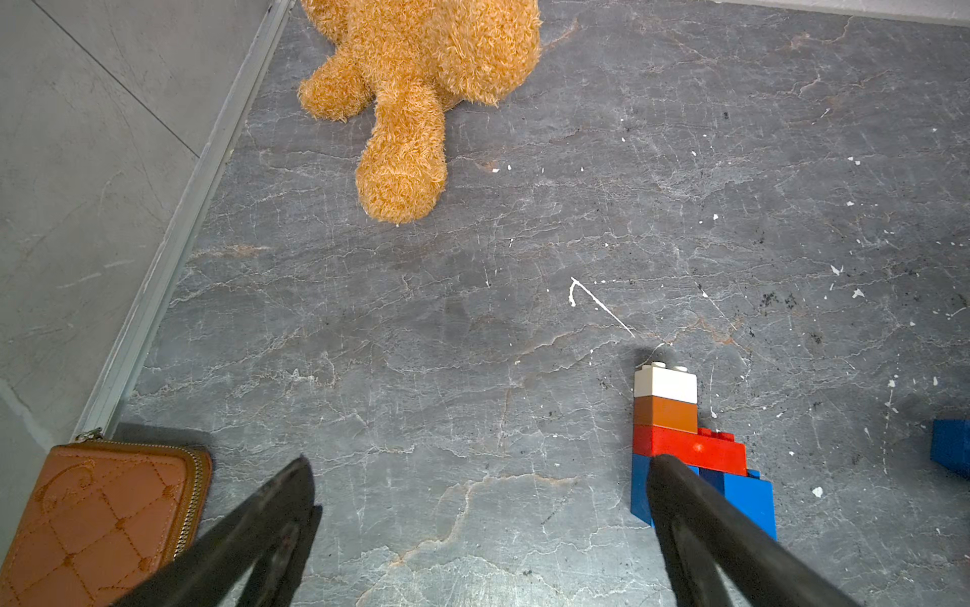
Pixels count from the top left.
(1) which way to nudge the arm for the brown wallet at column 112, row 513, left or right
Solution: left
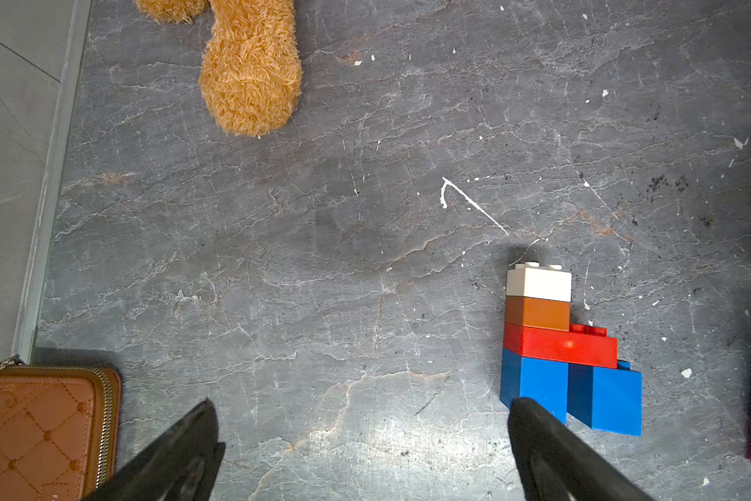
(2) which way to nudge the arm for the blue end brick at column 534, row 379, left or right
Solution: right
